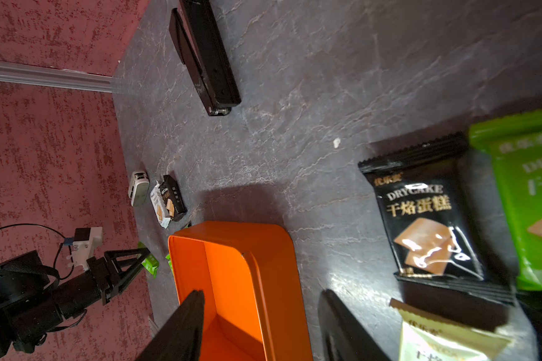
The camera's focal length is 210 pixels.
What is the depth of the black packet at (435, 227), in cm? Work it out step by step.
Real size: about 8.4 cm
Opposite edges: (411, 147), (454, 290)
Size in pixels = sqrt((454 - 411)^2 + (290 - 147)^2) = 149 px
Depth = focal length * real size / size in pixels = 210 * 8.4 / 149 = 11.8 cm
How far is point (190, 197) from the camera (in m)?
0.37
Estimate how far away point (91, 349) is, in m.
0.62
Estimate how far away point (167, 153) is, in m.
0.41
